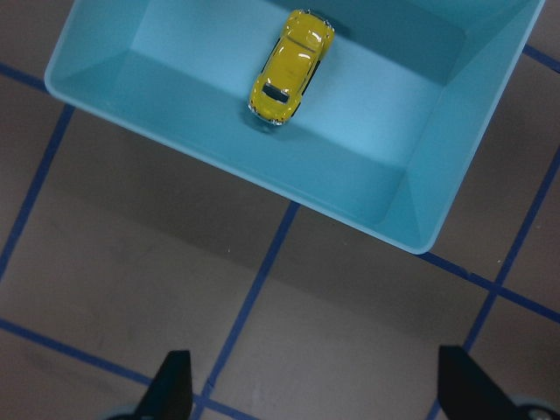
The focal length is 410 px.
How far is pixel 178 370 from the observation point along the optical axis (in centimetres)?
13.0

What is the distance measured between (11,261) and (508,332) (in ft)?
1.732

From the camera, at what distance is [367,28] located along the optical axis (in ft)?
1.334

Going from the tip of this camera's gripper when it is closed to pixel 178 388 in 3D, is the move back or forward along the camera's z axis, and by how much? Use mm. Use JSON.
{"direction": "back", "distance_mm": 31}

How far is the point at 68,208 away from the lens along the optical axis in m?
0.400

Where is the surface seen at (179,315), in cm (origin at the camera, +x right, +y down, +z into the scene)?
(-10.5, 10.9, 41.9)

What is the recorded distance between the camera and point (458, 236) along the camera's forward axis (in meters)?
0.437

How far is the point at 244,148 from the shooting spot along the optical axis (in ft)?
1.335

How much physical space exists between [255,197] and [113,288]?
0.171 m

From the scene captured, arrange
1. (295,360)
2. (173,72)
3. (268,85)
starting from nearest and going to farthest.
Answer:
1. (268,85)
2. (173,72)
3. (295,360)

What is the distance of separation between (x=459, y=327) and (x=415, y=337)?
0.051 meters

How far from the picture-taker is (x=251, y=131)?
0.406 m

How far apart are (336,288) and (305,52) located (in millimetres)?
236

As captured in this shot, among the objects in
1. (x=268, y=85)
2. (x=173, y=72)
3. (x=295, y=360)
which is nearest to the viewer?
(x=268, y=85)

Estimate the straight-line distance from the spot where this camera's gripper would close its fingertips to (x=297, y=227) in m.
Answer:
0.263

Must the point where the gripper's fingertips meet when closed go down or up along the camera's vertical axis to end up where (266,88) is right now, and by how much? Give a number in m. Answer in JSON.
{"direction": "up", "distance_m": 0.168}

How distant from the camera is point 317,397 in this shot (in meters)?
0.440

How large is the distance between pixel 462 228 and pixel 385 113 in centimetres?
14.9

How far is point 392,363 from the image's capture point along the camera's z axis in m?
0.444

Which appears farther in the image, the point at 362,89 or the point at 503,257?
the point at 503,257

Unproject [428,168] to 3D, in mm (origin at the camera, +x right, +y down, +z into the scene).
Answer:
(137, -39, 380)

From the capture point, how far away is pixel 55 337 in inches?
16.15

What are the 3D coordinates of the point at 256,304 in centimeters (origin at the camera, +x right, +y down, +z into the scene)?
(-2.6, 9.9, 42.5)

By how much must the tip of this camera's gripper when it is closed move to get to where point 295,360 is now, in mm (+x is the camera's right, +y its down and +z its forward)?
(3, 102, 274)

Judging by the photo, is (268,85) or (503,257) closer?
(268,85)

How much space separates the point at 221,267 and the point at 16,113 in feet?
0.812

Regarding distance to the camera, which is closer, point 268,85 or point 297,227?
point 268,85
